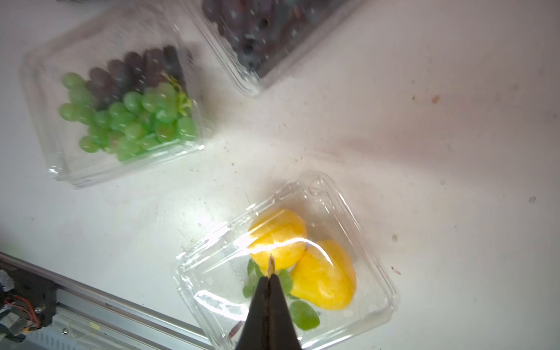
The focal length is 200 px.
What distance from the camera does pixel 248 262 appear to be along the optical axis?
24.2cm

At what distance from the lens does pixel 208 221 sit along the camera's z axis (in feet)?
0.83

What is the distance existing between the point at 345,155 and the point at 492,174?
0.14 meters

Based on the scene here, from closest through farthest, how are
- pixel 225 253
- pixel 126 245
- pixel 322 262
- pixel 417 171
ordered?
pixel 322 262 < pixel 417 171 < pixel 225 253 < pixel 126 245

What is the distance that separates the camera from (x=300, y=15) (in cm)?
15.8

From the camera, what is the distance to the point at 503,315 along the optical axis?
0.675 ft

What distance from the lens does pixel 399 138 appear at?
20.5 cm

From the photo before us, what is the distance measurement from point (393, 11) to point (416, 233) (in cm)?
21.3

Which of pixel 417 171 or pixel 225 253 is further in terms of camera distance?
pixel 225 253

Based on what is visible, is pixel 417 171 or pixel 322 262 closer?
pixel 322 262

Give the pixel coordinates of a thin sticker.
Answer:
(270,264)

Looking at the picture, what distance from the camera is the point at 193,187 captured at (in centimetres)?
25.0

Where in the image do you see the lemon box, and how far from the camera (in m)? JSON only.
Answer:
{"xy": [288, 261], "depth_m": 0.185}

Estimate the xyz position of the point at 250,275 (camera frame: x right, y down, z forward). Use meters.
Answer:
(-0.025, 0.115, 0.241)

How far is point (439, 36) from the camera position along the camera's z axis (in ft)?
0.62

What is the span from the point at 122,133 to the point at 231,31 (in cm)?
14.2

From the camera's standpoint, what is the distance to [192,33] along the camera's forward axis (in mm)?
229

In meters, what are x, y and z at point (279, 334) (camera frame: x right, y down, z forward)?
(0.003, 0.047, 0.062)

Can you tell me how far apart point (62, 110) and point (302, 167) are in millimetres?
264
